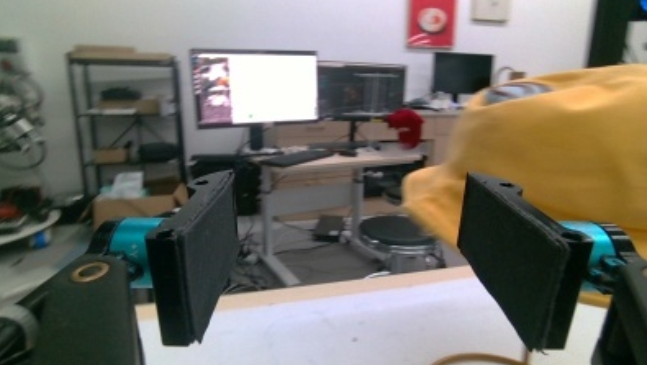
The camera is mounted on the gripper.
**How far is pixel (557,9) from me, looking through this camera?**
372.4 cm.

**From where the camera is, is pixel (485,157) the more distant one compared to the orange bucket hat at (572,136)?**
yes

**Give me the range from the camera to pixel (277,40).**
I'd say 307.7 cm.

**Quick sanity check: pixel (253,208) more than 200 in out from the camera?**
no

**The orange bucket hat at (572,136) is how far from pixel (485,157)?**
About 4.4 cm.

